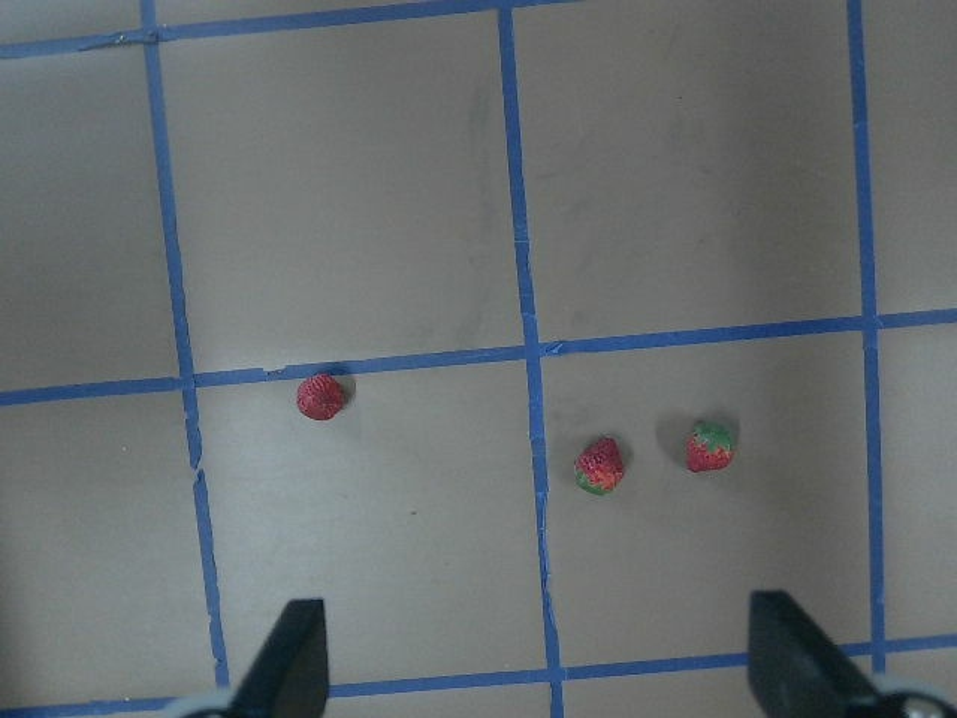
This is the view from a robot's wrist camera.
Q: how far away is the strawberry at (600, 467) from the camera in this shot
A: The camera sees the strawberry at (600, 467) at a depth of 46.6 cm.
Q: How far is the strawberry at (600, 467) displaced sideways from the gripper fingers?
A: Relative to the jaws, the side-to-side position of the strawberry at (600, 467) is 6.5 cm to the right.
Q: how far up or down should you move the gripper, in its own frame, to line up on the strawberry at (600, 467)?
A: The gripper's vertical error to the strawberry at (600, 467), expressed in its own frame, is 4.5 cm down.
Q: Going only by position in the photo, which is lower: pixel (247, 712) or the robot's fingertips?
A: In the photo, pixel (247, 712) appears lower than the robot's fingertips.
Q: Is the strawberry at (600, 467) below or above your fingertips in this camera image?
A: The strawberry at (600, 467) appears above the fingertips in the camera image.
